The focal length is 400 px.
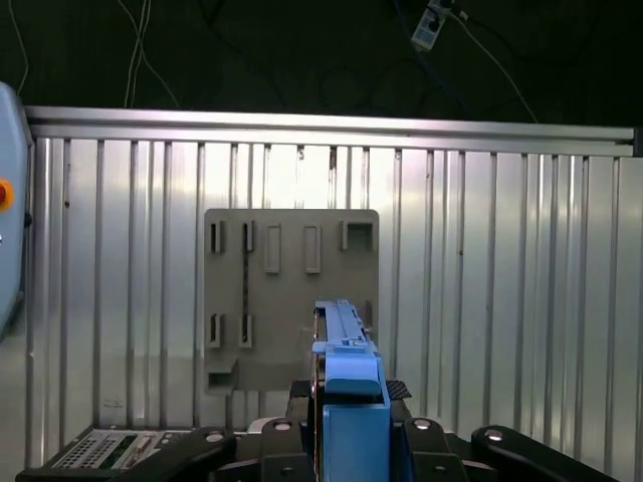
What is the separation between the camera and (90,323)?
477 mm

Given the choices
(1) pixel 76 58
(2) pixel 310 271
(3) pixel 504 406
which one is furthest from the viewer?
(1) pixel 76 58

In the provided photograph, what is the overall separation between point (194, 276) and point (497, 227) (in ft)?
1.240

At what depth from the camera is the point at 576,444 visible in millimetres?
500

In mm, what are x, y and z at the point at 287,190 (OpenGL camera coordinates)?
(-38, 67, -485)

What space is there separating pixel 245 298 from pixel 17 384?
296 millimetres

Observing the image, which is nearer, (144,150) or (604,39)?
(144,150)

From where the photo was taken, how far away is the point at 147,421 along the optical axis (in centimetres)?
48.0

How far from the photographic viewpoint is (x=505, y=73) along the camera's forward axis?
133.2 cm

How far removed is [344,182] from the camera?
1.598 ft

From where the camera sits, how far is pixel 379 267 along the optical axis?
49.0cm

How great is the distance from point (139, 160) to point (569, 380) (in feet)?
1.965

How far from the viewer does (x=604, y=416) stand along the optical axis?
501 mm

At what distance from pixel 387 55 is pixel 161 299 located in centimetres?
115.9

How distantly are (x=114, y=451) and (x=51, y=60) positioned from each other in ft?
4.534

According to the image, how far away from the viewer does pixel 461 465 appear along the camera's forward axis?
93mm

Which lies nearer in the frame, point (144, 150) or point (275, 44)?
point (144, 150)

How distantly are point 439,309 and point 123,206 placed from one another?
15.97 inches

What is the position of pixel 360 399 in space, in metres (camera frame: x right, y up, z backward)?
(0.013, -0.049, -0.128)

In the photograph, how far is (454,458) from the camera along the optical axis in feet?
0.316

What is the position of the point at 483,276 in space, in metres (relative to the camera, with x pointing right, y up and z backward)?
(0.205, -0.039, -0.496)

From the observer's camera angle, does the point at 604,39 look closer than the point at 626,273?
No

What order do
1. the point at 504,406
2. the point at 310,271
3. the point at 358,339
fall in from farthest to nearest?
1. the point at 504,406
2. the point at 310,271
3. the point at 358,339
